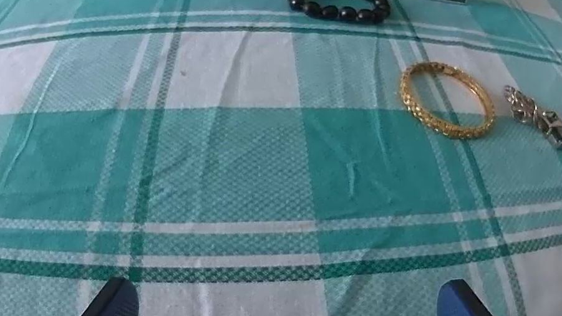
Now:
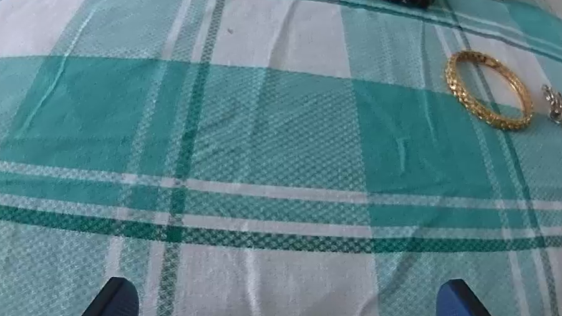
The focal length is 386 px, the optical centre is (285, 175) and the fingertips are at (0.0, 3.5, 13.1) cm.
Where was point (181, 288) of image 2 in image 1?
out of view
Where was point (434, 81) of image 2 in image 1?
[387, 99]
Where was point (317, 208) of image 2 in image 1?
[265, 240]
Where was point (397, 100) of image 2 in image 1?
[347, 123]
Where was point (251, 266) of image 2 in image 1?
[205, 300]
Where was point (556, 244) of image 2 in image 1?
[522, 250]
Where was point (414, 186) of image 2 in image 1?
[364, 209]
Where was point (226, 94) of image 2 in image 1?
[179, 138]
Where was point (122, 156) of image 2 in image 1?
[87, 205]
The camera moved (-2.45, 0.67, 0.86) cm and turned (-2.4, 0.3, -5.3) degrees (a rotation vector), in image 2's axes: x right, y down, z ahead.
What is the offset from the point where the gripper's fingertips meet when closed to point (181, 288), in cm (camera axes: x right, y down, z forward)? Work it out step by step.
Same point in image 1: out of view, so can't triangulate
Estimated depth ≈ 12.9 cm
Right of the camera ≈ -3.7 cm
Down from the camera ≈ 4.0 cm
Offset = (right, down, depth) - fingertips = (-3.7, 4.0, 12.9) - (0.0, 3.5, 13.1) = (-3.7, 0.5, -0.2) cm
Is that point where the fingertips would close? maybe
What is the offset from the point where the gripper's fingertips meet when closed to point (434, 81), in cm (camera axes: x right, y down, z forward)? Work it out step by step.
Same point in image 1: (387, 99)
Lens distortion: too large to triangulate
Estimated depth ≈ 21.5 cm
Right of the camera ≈ 8.9 cm
Down from the camera ≈ -5.6 cm
Offset = (right, down, depth) - fingertips = (8.9, -5.6, 21.5) - (0.0, 3.5, 13.1) = (8.9, -9.1, 8.4) cm
Is that point where the fingertips would close? no
